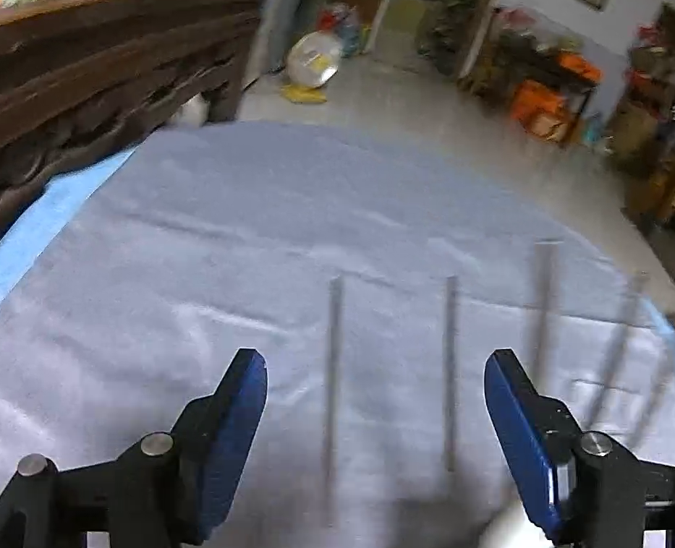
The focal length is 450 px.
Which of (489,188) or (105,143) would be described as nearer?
(105,143)

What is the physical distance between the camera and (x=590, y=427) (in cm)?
37.1

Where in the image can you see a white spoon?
(511,544)

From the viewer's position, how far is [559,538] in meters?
0.063

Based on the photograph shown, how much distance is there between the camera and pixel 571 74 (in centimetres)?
342.8

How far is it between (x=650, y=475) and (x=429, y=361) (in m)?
0.331

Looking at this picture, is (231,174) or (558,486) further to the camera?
(231,174)

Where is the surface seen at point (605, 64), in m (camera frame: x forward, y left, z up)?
(3.767, -2.865, 2.236)

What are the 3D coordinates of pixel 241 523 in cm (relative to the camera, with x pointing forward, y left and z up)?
(24.0, 6.2, -15.5)

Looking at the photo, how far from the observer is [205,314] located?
360mm

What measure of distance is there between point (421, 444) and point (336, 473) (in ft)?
0.244

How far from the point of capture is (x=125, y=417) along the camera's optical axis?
0.880 feet

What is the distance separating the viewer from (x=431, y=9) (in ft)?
13.586

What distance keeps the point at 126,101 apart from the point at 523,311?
1.837 ft

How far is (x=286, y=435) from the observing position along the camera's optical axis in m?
0.299

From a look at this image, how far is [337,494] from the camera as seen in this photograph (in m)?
0.273

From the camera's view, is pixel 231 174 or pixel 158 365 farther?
pixel 231 174

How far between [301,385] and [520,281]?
1.119ft
